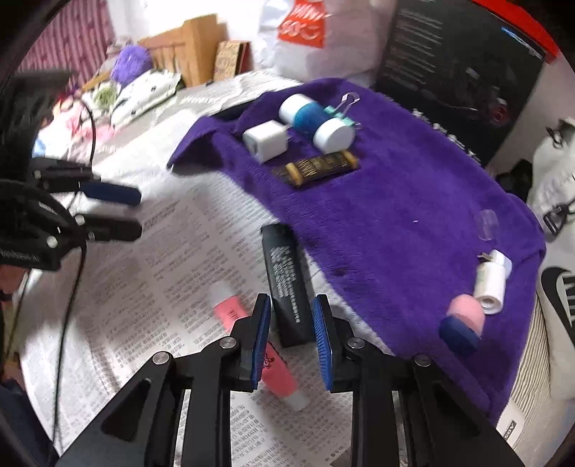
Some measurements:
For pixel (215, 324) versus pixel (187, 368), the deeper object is pixel (215, 324).
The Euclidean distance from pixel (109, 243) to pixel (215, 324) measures 12 centimeters.
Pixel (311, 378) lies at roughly 11 centimeters from the camera.
